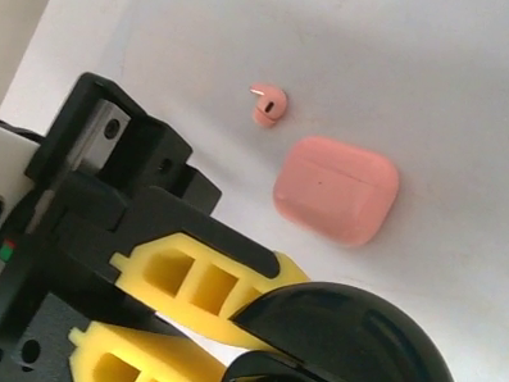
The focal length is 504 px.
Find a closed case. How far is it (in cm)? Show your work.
Position in the image: (337, 190)
Edges: (283, 167), (390, 211)
Span in the image = sqrt((390 - 283)**2 + (211 - 167)**2) = 116 px
True span ~ 5.7 cm
Depth = focal length * true span / span in the image = 504 * 5.7 / 116 = 24.8 cm
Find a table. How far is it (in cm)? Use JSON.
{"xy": [501, 90], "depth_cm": 20.7}
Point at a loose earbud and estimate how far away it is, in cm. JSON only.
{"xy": [269, 104], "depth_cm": 27.9}
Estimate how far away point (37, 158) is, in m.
0.14
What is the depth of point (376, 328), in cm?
9.7
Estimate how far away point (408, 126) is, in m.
0.23
